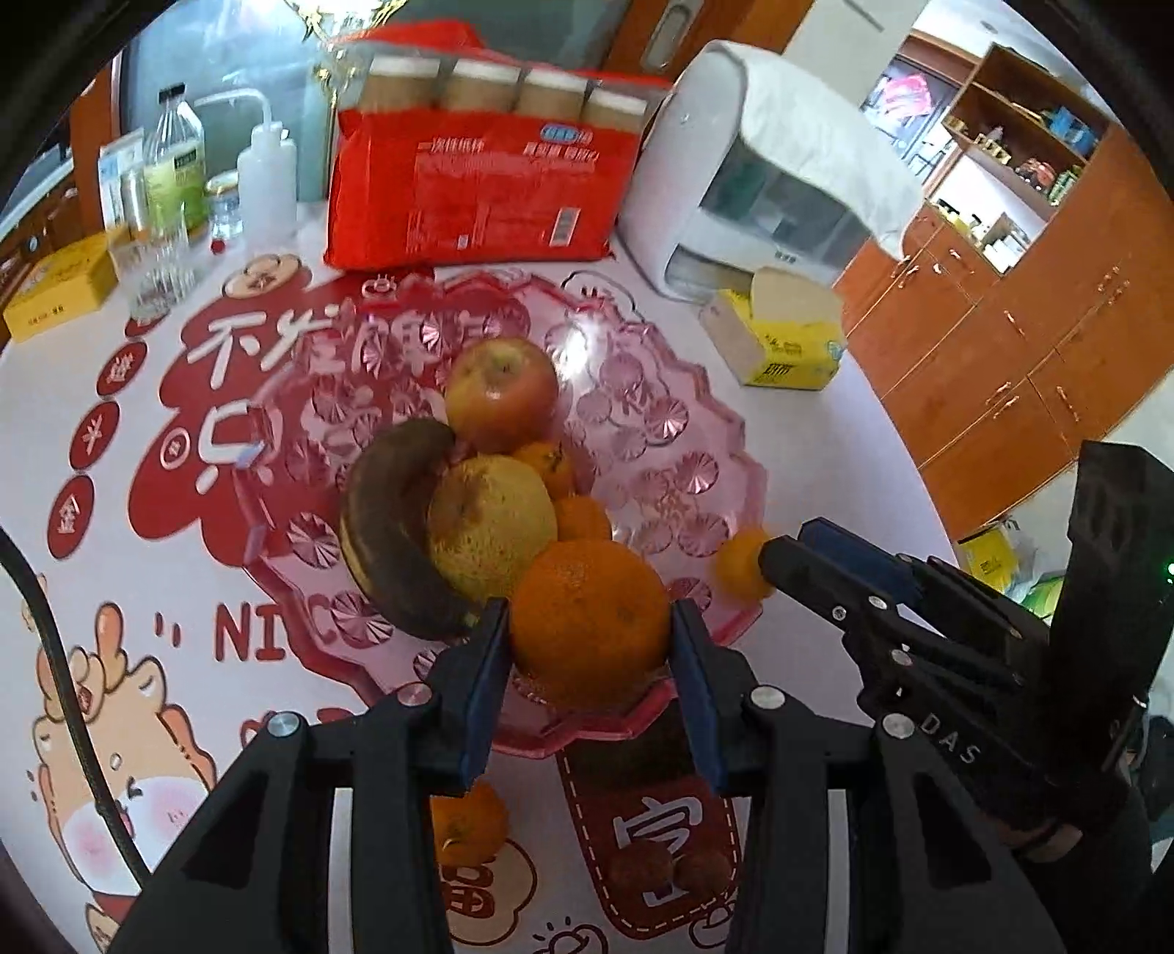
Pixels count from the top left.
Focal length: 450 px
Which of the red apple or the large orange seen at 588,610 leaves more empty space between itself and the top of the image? the large orange
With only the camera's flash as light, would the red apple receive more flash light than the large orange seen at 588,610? no
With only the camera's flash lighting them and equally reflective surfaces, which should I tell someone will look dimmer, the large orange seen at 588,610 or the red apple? the red apple
